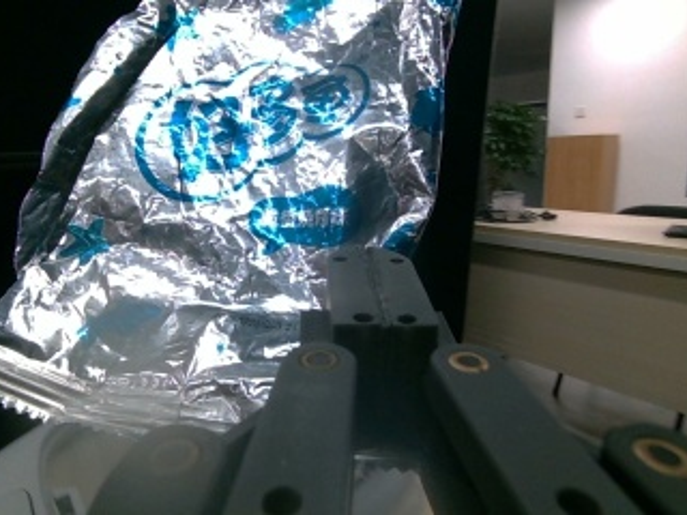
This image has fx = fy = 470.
[request] depth of the surface at 653,370
Answer in a sentence.
[reply] That's 5.0 feet.
[request] which one is more distant the surface at 537,352 or the surface at 673,352
Tell me briefly.
[reply] The surface at 537,352.
[request] What's the range from the camera to the surface at 649,237? Tell me briefly.
[reply] About 5.2 feet from the camera.
[request] how much farther is the surface at 625,168 compared to the surface at 458,114
Tell me briefly.
[reply] About 9.6 feet.
